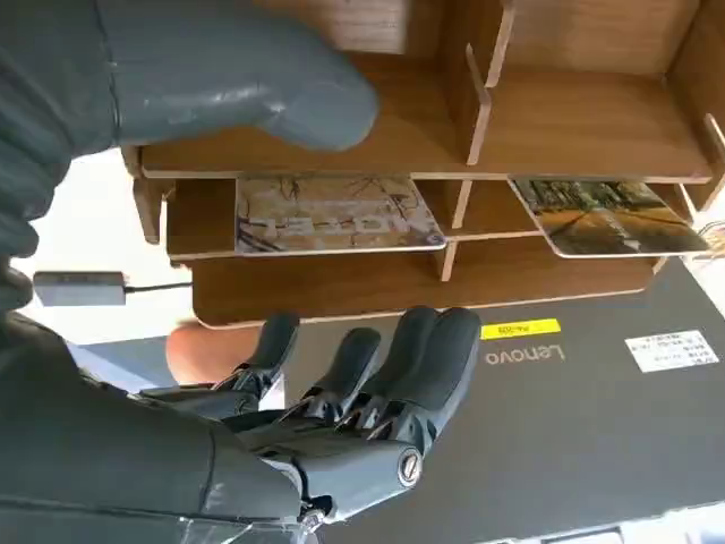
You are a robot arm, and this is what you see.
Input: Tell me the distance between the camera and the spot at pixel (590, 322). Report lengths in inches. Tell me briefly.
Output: 15.4in from the camera.
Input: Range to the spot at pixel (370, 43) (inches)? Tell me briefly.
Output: Looks like 7.1in.
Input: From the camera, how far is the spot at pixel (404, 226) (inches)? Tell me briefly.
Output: The spot at pixel (404, 226) sits about 5.2in away.
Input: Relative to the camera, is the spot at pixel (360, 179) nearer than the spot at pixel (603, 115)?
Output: yep
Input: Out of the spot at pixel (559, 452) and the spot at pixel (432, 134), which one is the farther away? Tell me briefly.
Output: My answer is the spot at pixel (559, 452).
